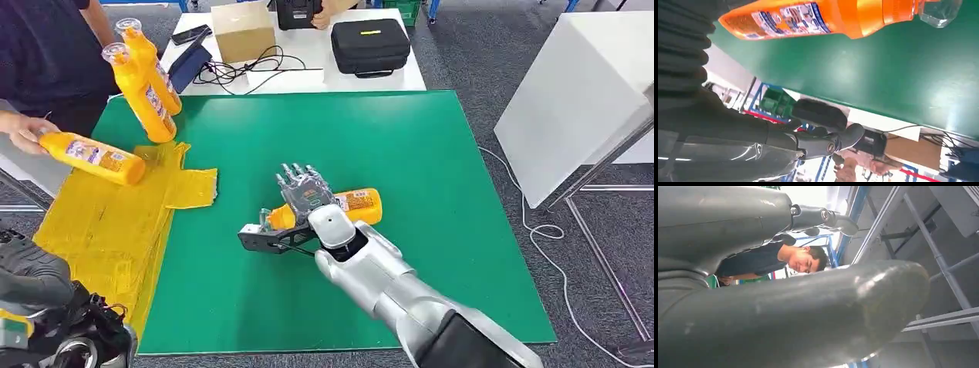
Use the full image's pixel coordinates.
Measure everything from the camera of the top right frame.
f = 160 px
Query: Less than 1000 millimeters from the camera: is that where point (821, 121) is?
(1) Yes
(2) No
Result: 1
